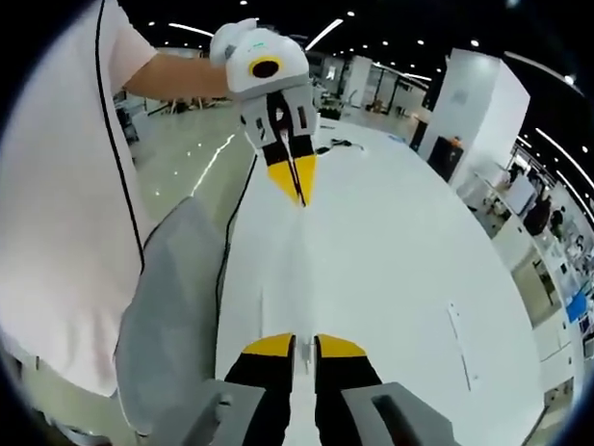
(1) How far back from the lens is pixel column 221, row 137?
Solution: 3485 millimeters
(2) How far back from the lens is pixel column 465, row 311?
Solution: 402 millimeters
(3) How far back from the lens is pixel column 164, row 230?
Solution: 322 millimeters
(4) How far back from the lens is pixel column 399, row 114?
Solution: 5606 millimeters
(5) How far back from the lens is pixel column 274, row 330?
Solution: 347 millimeters
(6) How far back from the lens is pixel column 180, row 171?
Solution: 2486 millimeters
